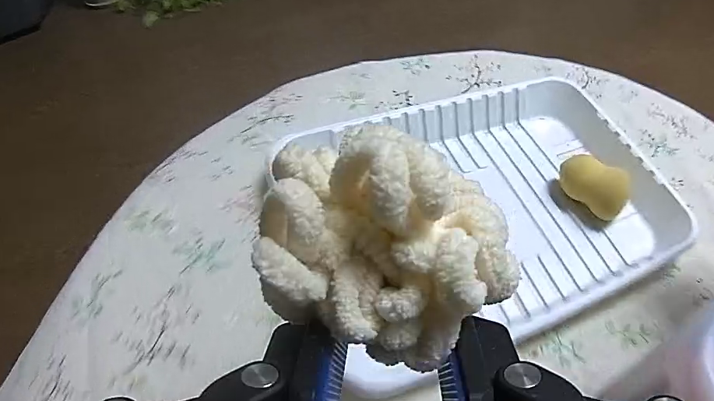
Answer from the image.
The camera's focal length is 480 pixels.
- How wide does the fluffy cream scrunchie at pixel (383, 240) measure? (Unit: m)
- About 0.054 m
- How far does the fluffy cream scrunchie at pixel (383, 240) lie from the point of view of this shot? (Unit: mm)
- About 92 mm
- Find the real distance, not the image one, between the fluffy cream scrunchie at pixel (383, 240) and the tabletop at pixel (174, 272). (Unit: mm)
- About 257 mm
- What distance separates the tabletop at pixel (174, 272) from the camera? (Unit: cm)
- About 29.7 cm
